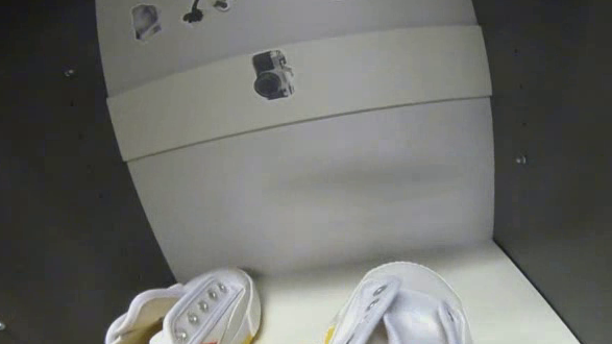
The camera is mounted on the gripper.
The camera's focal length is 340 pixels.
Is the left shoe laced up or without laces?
It has no laces in its eyelets.
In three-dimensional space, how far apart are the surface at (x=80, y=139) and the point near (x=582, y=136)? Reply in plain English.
approx 0.35 m
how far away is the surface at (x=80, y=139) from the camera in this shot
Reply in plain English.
About 0.24 m.
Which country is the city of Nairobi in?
Kenya
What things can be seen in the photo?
Two white shoes, a white panel with pictures on it, dark side walls
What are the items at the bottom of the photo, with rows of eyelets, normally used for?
They are worn on the feet for walking.
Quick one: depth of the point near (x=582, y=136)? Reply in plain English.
Looks like 0.14 m.
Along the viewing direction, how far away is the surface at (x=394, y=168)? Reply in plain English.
It's 0.28 m away.
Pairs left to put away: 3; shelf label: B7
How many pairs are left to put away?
3 pairs
